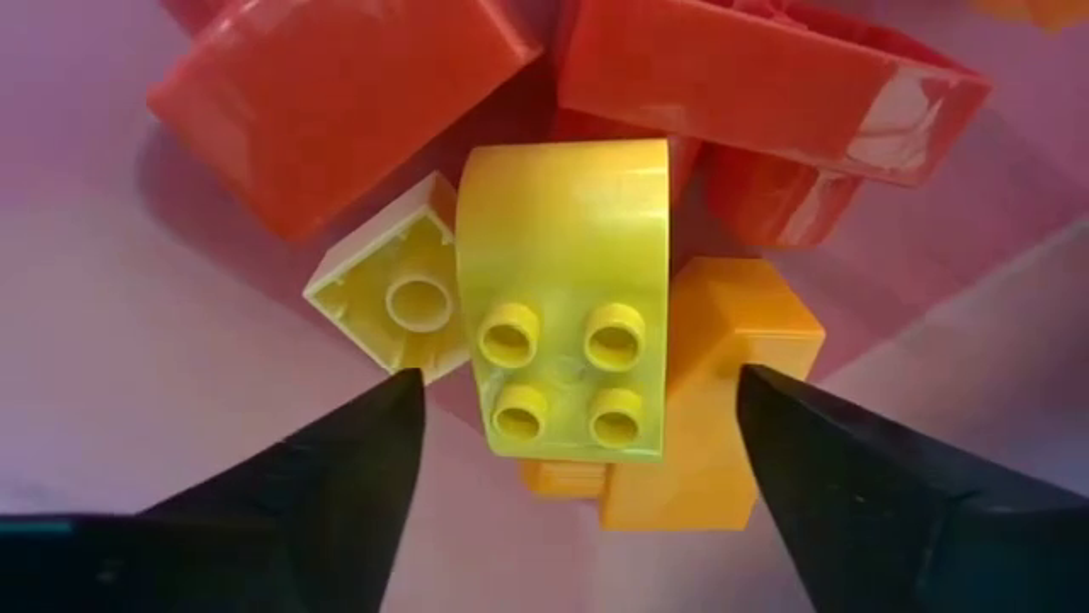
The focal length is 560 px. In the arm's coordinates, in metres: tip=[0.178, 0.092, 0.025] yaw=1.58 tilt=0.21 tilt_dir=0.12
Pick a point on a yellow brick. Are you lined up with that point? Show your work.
Yellow brick: pixel (569, 315)
Where the gripper would land: (595, 397)
Error right in the picture ≈ -0.007 m
Error up in the picture ≈ 0.028 m
Picture right, in the arm's axes = (cos(yaw), sin(yaw)) = (cos(1.58), sin(1.58)) = (-0.009, 1.000)
Picture up, in the arm's axes = (-sin(yaw), cos(yaw)) = (-1.000, -0.009)
Move = error right × picture right + error up × picture up = -0.007 × (-0.009, 1.000) + 0.028 × (-1.000, -0.009) = (-0.028, -0.007) m
Target = tip + move = (0.178, 0.092) + (-0.028, -0.007) = (0.150, 0.085) m
Distance to move = √((-0.028)² + (-0.007)²) = 0.029 m
Lined up (within 0.02 m)? 0.029 ≥ 0.02, so no
